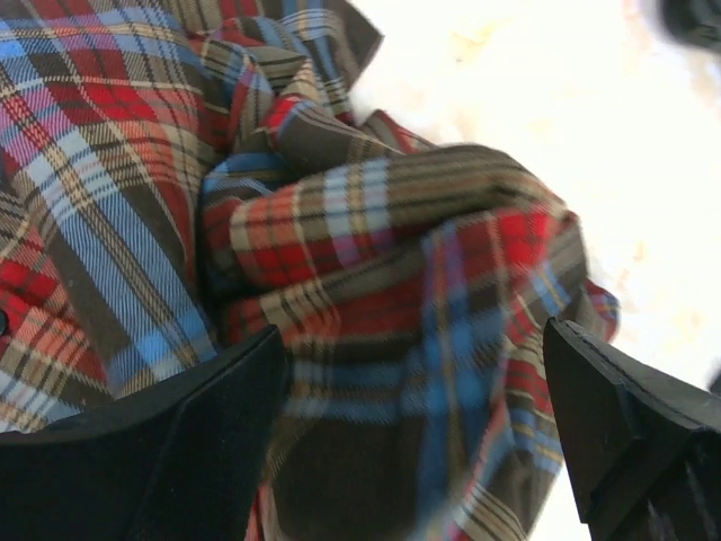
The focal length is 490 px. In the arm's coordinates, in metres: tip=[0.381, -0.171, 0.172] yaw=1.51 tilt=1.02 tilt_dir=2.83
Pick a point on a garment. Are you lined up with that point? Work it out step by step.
Garment: pixel (384, 248)
Where the gripper would land if it went straight down: (419, 333)
Gap right in the picture ≈ -0.011 m
Gap up in the picture ≈ 0.026 m
Picture right, in the arm's axes = (cos(yaw), sin(yaw)) = (cos(1.51), sin(1.51)) = (0.061, 0.998)
Picture up, in the arm's axes = (-sin(yaw), cos(yaw)) = (-0.998, 0.061)
Move = gap right · picture right + gap up · picture up = -0.011 · (0.061, 0.998) + 0.026 · (-0.998, 0.061) = (-0.027, -0.009) m
New position = tip + move = (0.381, -0.171) + (-0.027, -0.009) = (0.354, -0.180) m
Distance to move = √((-0.027)² + (-0.009)²) = 0.028 m
Lined up (within 0.02 m)? 0.028 ≥ 0.02, so no
